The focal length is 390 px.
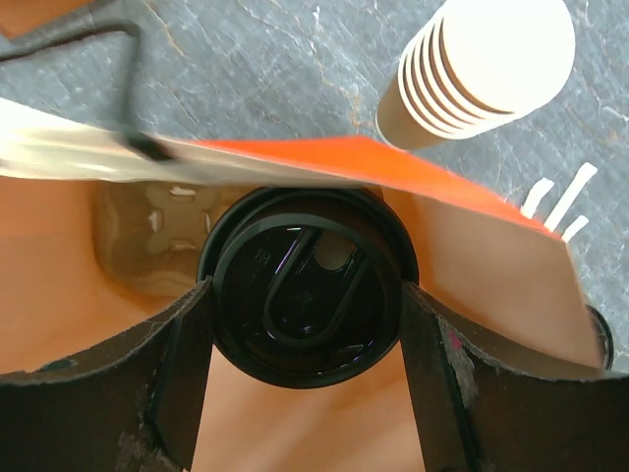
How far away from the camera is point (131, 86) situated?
33.6cm

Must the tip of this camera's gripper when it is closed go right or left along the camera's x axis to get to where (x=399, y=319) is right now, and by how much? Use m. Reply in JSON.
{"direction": "right", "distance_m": 0.034}

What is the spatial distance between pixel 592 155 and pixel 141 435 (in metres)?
0.51

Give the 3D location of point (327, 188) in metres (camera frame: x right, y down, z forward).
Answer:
(0.006, -0.018, 0.145)

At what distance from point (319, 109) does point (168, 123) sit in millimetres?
140

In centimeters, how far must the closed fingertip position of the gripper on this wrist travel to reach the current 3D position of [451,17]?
18.8

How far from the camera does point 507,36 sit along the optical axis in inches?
9.02

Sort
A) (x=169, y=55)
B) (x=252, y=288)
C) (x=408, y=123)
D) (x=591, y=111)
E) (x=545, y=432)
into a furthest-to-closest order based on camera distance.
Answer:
(x=591, y=111) → (x=169, y=55) → (x=408, y=123) → (x=252, y=288) → (x=545, y=432)

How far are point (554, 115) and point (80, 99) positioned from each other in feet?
1.56

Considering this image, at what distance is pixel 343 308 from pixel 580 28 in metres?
0.49

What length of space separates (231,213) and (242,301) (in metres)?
0.03

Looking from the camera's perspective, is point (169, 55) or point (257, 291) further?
point (169, 55)

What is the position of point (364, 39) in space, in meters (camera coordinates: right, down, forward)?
(0.051, -0.196, 0.380)

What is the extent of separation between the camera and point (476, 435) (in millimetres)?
79

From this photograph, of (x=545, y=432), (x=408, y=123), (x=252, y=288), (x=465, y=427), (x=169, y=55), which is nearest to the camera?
(x=545, y=432)

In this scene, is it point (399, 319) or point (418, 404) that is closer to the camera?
point (418, 404)

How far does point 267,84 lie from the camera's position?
14.16 inches

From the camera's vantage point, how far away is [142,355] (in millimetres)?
82

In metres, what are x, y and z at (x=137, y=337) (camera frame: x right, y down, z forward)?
(-0.042, 0.024, 0.091)

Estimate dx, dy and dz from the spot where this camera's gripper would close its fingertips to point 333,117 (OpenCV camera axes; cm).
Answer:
(2.2, -13.6, 22.2)

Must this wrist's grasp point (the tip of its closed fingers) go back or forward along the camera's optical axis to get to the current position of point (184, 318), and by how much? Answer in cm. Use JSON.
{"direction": "back", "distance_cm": 4.2}

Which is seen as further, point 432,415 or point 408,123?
point 408,123

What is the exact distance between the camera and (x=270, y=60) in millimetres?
361

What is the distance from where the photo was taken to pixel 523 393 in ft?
0.20

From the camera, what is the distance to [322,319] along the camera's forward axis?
145mm

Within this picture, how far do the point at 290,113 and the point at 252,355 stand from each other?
0.891 ft

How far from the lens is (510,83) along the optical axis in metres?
0.23
